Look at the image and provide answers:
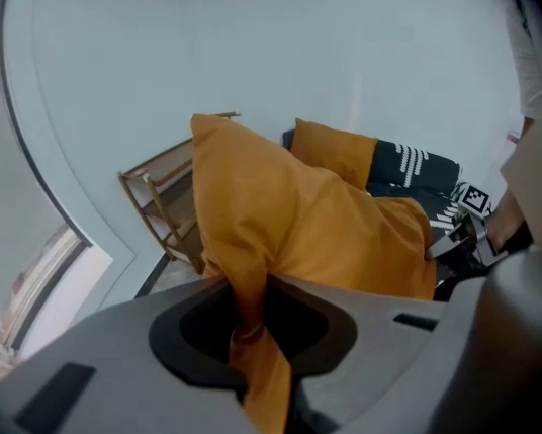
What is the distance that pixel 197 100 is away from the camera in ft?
2.774

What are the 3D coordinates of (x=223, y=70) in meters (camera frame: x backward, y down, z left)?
(-0.720, -0.979, 0.281)

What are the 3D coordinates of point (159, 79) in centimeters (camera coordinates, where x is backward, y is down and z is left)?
(-49.4, -74.6, 58.3)

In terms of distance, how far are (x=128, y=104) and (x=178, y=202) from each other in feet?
1.833

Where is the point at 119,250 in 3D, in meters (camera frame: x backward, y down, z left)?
(-0.525, 0.185, 0.719)

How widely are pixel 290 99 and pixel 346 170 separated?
578mm

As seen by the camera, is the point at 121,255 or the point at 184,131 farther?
the point at 184,131

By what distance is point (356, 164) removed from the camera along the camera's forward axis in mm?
826

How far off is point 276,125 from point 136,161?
2.985ft

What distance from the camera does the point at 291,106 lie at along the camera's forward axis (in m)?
0.870

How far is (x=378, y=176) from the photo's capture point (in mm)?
991

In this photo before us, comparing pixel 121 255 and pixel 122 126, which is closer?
pixel 122 126

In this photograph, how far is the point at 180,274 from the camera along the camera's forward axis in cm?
86.8

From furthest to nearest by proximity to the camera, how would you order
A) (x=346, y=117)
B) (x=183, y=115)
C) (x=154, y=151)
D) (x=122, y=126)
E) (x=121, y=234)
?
1. (x=346, y=117)
2. (x=183, y=115)
3. (x=154, y=151)
4. (x=121, y=234)
5. (x=122, y=126)

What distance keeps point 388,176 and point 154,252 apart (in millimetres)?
1665

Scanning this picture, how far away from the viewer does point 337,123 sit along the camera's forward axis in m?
0.905

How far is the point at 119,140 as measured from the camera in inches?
16.78

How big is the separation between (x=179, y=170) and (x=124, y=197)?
13.45 inches

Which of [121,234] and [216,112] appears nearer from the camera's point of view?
[121,234]

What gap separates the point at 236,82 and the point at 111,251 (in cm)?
124.1

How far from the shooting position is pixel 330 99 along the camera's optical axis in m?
0.806

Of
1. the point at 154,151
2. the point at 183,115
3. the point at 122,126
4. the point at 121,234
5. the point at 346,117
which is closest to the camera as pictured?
the point at 122,126

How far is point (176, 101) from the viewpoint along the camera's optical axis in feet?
2.204
